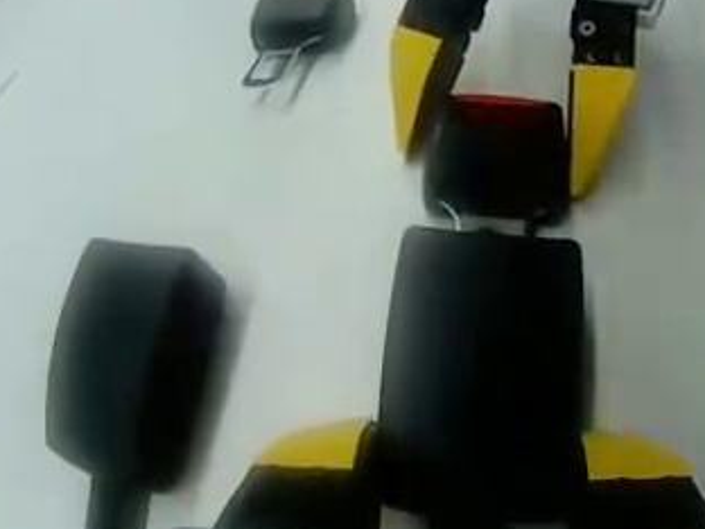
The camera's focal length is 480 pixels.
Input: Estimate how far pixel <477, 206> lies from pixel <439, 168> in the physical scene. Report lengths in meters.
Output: 0.019m
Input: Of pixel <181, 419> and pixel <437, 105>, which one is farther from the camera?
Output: pixel <437, 105>
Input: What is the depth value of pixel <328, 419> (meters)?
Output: 0.140m
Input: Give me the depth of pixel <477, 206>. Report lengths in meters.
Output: 0.158m
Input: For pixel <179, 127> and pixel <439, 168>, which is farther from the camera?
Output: pixel <179, 127>
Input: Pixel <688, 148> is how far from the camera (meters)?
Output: 0.167m
